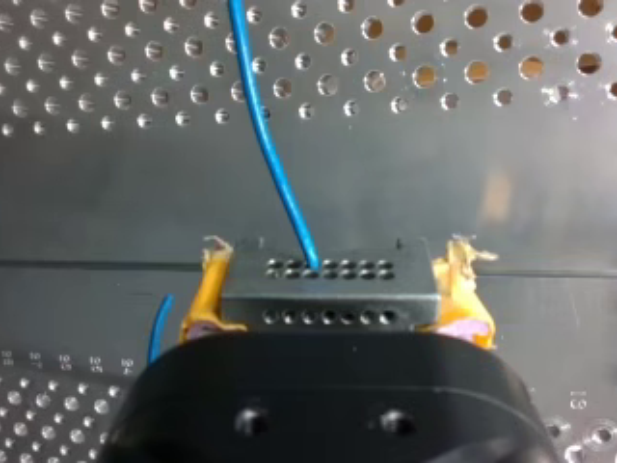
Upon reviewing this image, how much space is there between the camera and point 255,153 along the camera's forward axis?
25.9 centimetres

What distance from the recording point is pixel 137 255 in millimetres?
292

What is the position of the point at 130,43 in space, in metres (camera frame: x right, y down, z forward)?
(-0.081, -0.085, 0.266)

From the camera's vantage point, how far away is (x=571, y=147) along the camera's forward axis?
218mm

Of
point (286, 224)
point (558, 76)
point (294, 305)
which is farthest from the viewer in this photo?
point (286, 224)

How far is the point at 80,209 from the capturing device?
0.296 meters

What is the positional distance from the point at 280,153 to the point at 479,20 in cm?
9.7

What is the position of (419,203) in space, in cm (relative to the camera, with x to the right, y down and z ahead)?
(4.7, -1.2, 24.1)

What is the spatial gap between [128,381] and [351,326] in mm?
231

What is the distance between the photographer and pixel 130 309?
0.986ft

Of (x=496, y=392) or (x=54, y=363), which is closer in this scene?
(x=496, y=392)

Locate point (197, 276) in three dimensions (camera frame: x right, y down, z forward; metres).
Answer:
(-0.054, 0.022, 0.283)

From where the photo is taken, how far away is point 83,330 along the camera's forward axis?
31.3 centimetres

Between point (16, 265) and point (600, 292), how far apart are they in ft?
0.945

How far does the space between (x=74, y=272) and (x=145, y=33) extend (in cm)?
12.8

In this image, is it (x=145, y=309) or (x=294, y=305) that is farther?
(x=145, y=309)

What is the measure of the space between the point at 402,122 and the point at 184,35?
4.08 inches

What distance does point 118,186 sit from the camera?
0.937 feet

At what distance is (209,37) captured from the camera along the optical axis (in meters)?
0.254

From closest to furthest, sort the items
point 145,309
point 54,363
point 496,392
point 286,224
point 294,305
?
point 496,392 → point 294,305 → point 286,224 → point 145,309 → point 54,363

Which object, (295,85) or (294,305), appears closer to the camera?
(294,305)

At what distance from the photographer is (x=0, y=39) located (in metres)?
0.287

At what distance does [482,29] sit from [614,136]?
6.3 centimetres
